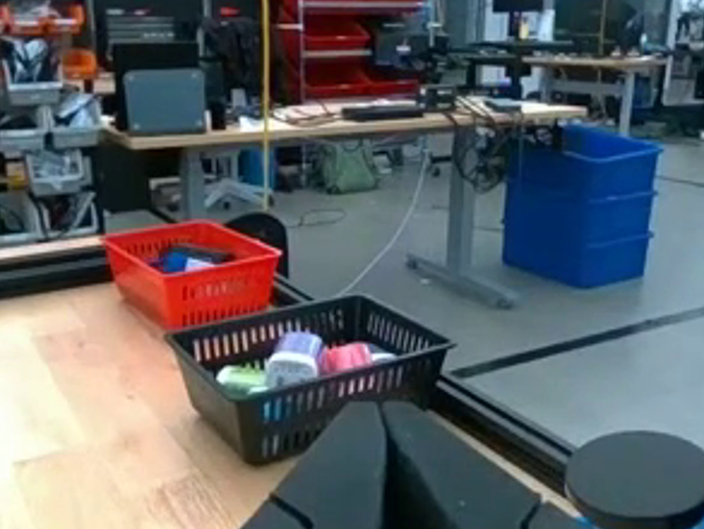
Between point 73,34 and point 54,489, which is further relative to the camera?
point 73,34

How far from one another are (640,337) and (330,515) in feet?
8.913

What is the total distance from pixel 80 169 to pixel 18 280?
60.36 inches

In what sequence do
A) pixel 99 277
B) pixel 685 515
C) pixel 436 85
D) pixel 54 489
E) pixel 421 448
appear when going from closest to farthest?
pixel 421 448 < pixel 685 515 < pixel 54 489 < pixel 99 277 < pixel 436 85

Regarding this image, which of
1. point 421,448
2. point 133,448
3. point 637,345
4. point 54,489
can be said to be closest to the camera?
point 421,448

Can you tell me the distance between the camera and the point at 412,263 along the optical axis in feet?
10.711

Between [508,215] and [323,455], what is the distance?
3.191 metres

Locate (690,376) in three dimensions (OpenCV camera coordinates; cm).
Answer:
(99.7, 33.2, 235.9)

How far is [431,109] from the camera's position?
2683mm

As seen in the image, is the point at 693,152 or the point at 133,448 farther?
the point at 693,152

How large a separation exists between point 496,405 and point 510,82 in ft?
13.440

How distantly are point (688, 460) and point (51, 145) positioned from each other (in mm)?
2040

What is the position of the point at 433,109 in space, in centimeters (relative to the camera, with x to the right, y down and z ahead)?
(27.0, -52.0, 268.7)

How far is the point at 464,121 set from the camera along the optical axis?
2.598m

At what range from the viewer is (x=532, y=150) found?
9.918ft

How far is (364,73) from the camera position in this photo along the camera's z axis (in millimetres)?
4365

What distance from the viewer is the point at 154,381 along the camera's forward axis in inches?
21.44

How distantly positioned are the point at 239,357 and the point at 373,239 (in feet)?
10.265

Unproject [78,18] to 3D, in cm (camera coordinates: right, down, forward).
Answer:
(-72.3, -64.8, 204.2)

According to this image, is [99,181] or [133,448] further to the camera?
[99,181]

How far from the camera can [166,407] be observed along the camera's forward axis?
1.659 feet

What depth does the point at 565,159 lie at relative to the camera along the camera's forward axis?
2.905 meters

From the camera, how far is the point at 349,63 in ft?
14.211
